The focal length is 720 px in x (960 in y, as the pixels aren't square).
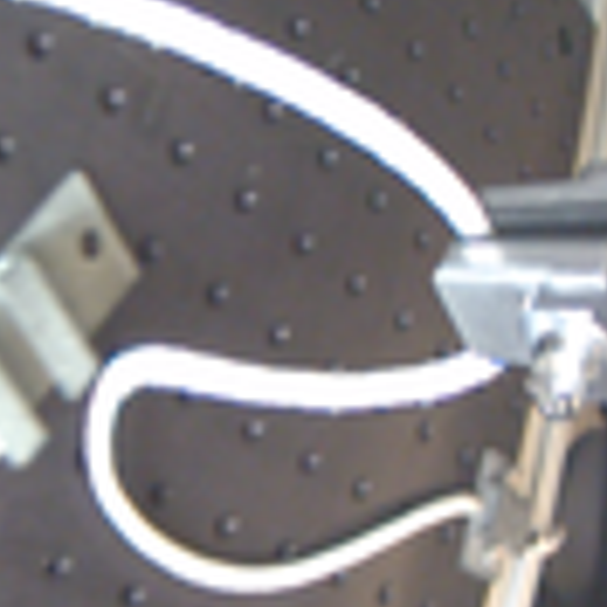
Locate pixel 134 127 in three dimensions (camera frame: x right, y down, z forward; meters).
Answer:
(-0.051, -0.039, 0.210)

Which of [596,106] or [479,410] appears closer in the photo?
[479,410]

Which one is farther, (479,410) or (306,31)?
(479,410)

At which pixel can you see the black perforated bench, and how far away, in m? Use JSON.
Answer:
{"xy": [196, 279], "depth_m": 0.223}

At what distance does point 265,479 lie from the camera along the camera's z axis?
0.239 m

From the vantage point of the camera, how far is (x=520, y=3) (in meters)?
0.315

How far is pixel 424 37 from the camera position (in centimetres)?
27.9

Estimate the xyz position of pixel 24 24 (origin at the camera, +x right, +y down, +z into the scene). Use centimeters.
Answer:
(-7.9, -5.9, 18.9)

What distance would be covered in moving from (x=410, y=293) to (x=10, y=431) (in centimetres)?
16.0

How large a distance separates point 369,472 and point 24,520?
0.127 metres

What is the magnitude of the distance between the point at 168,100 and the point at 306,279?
0.067m

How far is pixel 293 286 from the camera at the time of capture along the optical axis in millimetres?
245

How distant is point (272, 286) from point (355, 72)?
2.69 inches

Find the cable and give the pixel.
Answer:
(231, 65)

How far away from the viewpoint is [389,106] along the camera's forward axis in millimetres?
270

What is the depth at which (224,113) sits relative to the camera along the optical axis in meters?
0.228

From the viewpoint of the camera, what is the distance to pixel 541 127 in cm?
32.5

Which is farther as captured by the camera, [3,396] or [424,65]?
[424,65]

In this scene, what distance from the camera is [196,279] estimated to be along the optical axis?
0.223m
